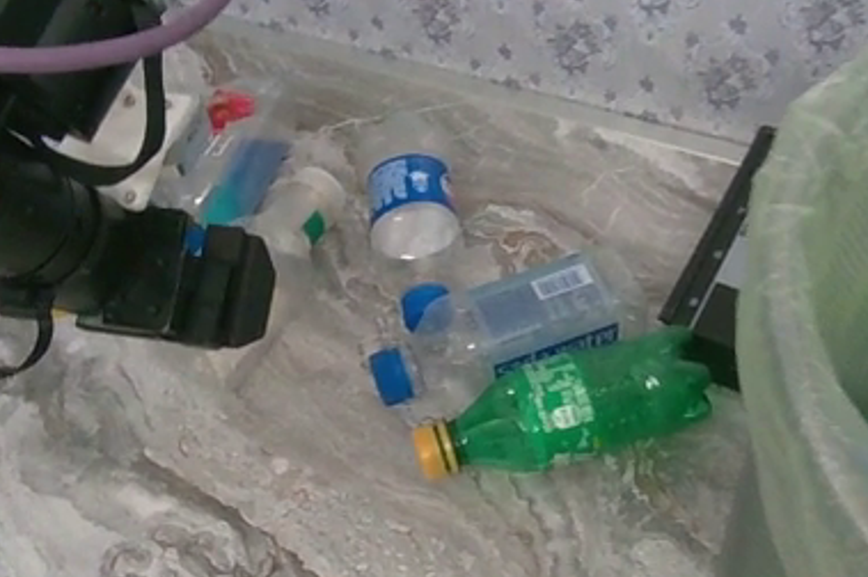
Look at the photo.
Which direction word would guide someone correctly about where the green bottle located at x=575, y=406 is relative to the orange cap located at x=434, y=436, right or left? Right
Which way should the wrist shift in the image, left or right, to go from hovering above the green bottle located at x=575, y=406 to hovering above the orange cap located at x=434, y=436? Left
